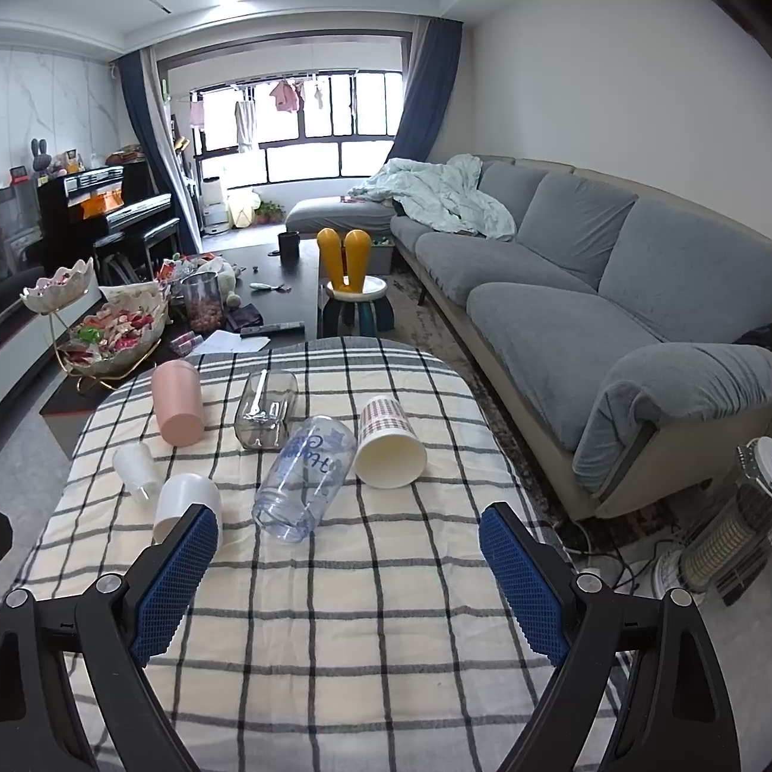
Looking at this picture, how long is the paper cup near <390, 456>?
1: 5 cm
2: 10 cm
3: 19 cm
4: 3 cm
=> 2
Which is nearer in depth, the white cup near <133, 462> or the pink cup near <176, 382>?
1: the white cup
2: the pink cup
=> 1
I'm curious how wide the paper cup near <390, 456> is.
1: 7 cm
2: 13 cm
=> 1
